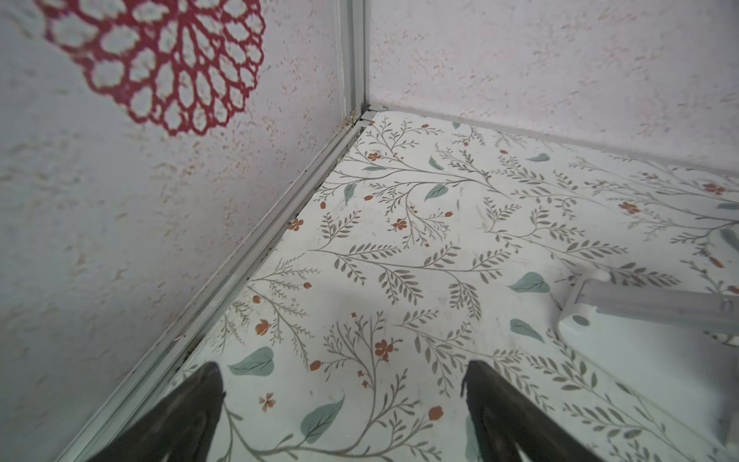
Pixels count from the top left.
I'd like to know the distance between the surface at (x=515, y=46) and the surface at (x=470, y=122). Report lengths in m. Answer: About 0.096 metres apart.
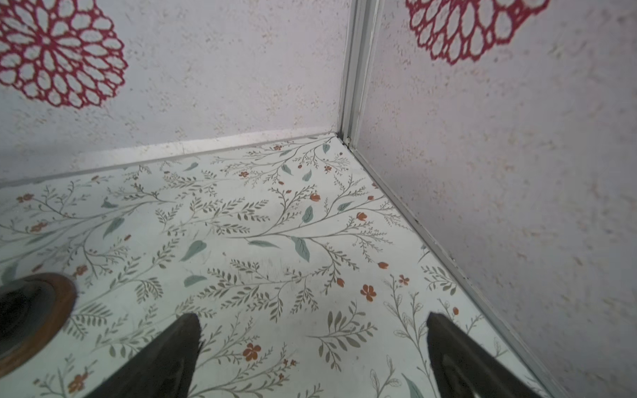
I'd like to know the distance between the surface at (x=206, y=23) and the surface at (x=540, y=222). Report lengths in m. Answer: About 0.494 metres apart.
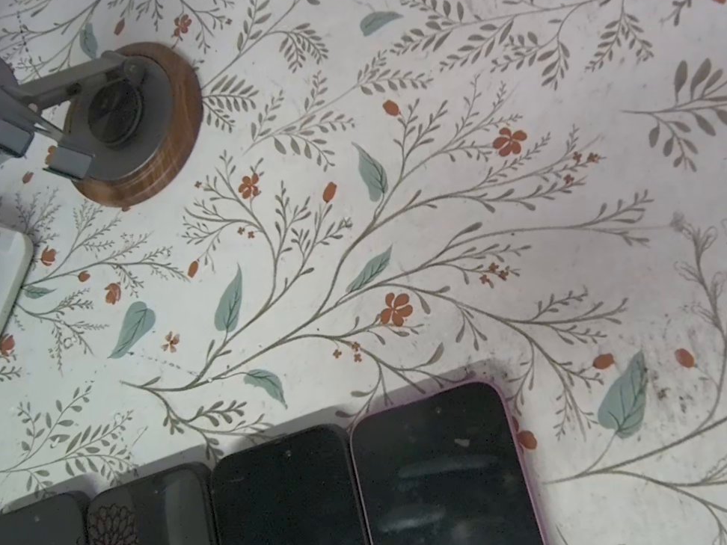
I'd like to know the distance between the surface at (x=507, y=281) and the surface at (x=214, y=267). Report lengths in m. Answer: About 0.155 metres apart.
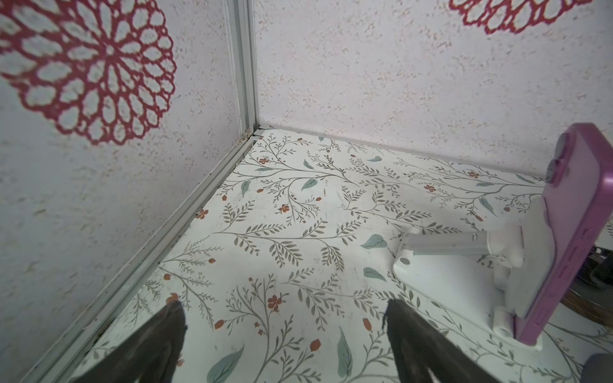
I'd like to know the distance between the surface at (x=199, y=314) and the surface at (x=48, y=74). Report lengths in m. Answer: About 0.225 metres apart.
